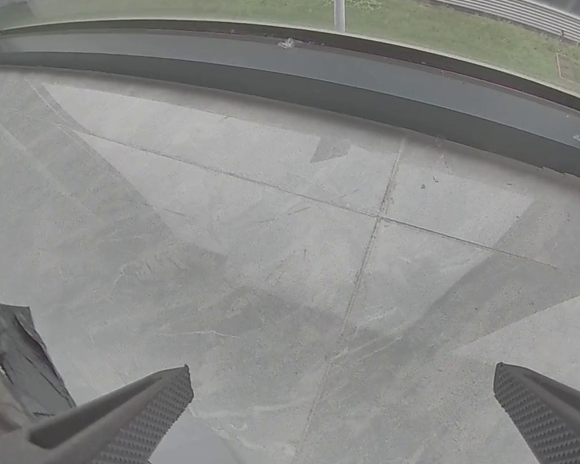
How far is the spot at (142, 241) from me, looking through this camera in cm? Answer in JSON.
=> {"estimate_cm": 33.2}
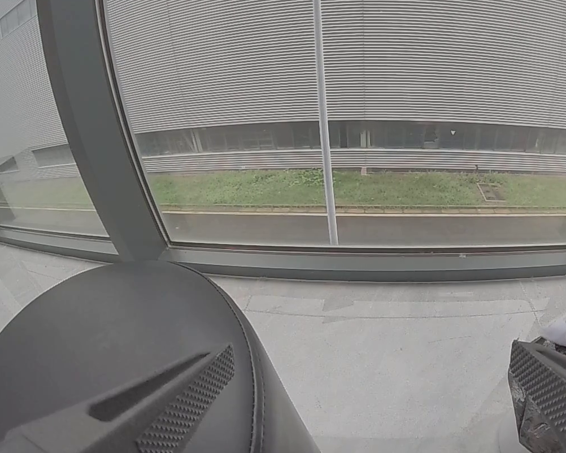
How far is the spot at (507, 439) from me, looking through this camera in cm? Answer in JSON.
=> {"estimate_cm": 37.9}
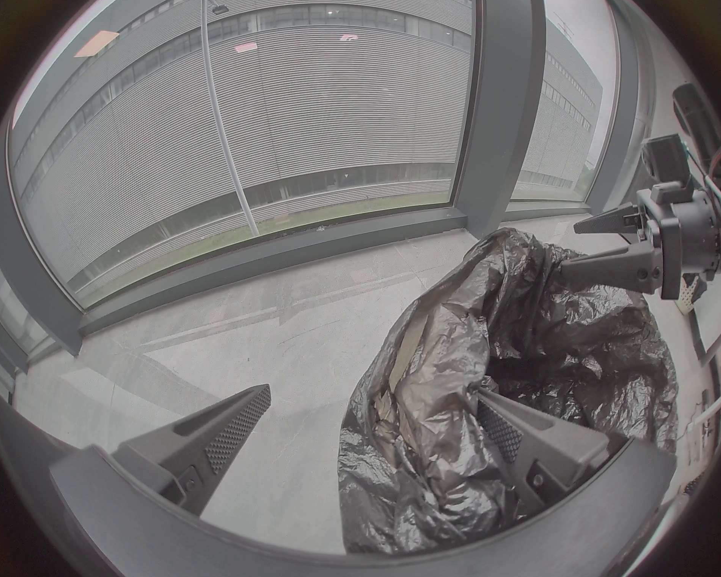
How far is the spot at (341, 121) from me, looking through this camera in cm? Answer in JSON.
=> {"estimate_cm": 33.5}
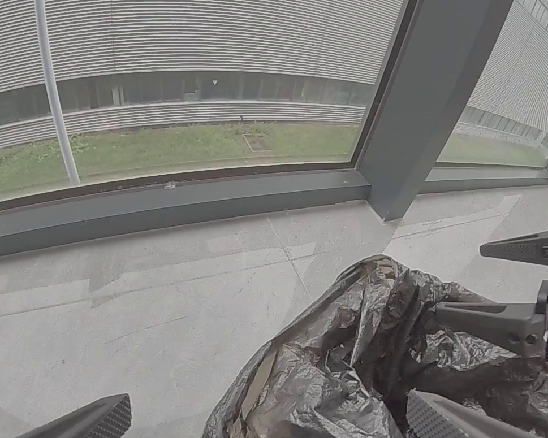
How far is the spot at (440, 436) from me, looking through this camera in cm? Answer in JSON.
=> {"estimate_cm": 6.6}
